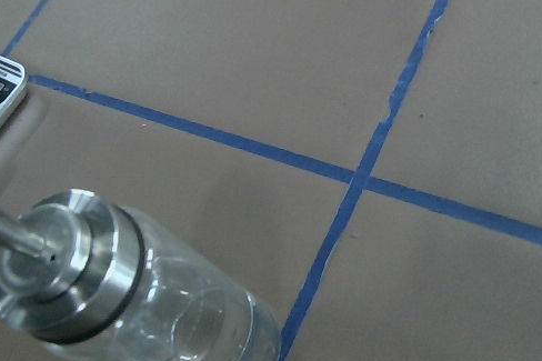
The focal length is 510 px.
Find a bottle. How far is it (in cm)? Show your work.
Position in the image: (91, 277)
Opposite edges: (67, 358), (124, 208)
Apparent size = sqrt((124 - 67)^2 + (358 - 208)^2) = 160 px
Physical size ≈ 5.5 cm
Depth = focal length * physical size / apparent size = 510 * 5.5 / 160 = 17.5 cm
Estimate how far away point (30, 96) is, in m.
0.469
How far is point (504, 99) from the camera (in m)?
0.334
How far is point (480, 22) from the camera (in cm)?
36.7
